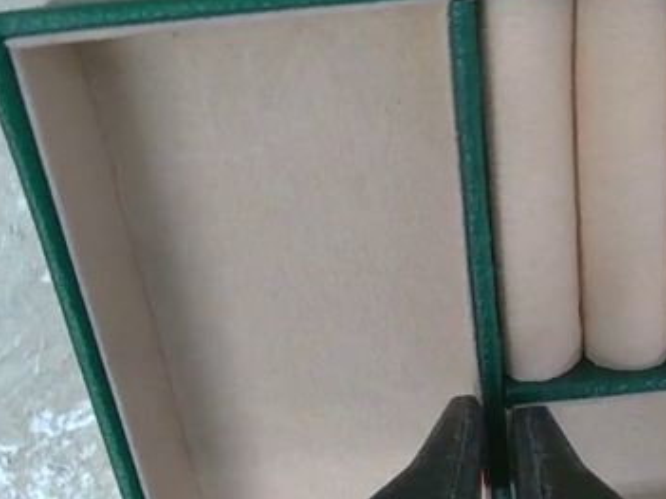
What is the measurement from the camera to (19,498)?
180 mm

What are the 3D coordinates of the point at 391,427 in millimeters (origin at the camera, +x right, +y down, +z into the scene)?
(12, 35, 162)

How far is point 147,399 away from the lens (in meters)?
0.15

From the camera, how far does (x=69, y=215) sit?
0.457 feet

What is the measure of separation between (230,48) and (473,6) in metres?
0.04

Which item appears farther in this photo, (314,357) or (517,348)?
(314,357)

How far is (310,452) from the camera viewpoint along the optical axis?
0.17 meters

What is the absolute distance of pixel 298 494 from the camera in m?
0.17

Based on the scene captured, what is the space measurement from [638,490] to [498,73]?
9.1cm

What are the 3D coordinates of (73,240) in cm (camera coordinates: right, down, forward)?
(-3.9, -0.1, 13.9)

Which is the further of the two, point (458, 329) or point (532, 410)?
point (458, 329)

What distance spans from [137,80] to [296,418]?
6.6 centimetres

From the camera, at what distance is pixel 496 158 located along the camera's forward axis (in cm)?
12.3

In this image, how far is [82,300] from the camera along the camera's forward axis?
0.14 metres

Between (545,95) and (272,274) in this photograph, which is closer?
(545,95)

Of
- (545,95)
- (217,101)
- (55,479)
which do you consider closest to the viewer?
(545,95)

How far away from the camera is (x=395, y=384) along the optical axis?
15.8 cm

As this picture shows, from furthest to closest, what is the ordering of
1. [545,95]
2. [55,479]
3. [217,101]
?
[55,479], [217,101], [545,95]

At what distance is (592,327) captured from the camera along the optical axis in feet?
0.43

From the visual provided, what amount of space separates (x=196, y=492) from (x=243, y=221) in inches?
2.21

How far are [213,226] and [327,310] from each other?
0.03m

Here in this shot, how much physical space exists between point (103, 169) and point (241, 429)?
5.4cm

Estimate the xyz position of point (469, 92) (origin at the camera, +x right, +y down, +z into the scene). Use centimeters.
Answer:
(2.0, -2.3, 12.0)
